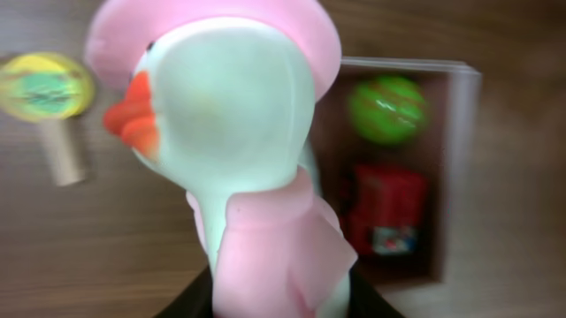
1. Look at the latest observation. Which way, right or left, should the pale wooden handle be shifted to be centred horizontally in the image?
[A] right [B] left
A
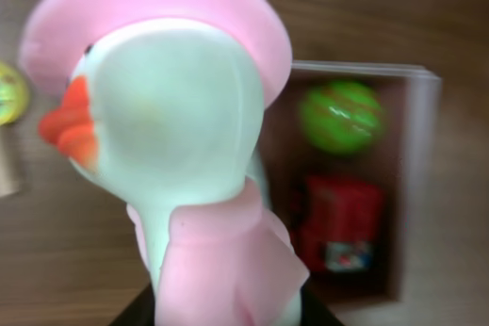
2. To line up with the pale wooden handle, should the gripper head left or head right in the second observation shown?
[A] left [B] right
A
